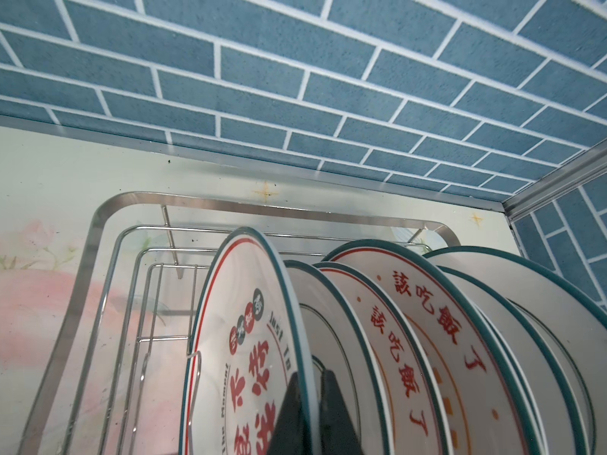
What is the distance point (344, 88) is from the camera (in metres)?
0.305

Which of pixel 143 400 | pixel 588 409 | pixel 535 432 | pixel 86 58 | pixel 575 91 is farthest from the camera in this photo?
pixel 575 91

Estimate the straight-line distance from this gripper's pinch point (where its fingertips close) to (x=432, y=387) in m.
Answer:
0.067

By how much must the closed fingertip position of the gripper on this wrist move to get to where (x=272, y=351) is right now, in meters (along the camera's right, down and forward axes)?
(-0.016, 0.001, 0.028)

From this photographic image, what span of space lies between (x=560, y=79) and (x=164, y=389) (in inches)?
20.96

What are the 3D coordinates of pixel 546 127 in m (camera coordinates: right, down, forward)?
(0.352, -0.135, 0.365)

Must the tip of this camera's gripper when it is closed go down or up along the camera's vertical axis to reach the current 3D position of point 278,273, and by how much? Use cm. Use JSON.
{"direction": "up", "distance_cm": 3.6}

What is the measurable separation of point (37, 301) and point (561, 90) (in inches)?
23.88

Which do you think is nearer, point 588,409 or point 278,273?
point 278,273

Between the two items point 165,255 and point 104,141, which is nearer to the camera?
point 165,255

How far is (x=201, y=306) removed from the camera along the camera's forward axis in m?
0.197

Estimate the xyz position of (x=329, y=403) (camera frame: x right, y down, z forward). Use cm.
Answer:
(0.8, 4.9, 7.3)

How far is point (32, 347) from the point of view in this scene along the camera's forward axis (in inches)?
8.64

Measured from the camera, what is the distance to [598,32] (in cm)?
26.1

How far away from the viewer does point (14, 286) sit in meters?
0.235

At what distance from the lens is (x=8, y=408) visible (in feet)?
0.655

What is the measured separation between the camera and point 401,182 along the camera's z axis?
18.12 inches

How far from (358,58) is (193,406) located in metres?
0.336

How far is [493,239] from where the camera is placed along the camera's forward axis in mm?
443

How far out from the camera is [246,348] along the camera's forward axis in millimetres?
147

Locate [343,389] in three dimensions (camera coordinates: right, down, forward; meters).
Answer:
(0.021, 0.079, 0.129)

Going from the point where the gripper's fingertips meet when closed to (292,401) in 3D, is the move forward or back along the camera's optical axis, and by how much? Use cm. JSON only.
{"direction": "back", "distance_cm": 1.7}

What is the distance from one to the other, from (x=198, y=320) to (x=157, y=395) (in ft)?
0.299

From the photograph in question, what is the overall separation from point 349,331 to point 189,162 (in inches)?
11.95

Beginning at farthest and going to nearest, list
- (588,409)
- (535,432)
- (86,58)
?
(86,58), (588,409), (535,432)

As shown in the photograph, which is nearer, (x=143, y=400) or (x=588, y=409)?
(x=588, y=409)

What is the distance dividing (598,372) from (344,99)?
1.011 feet
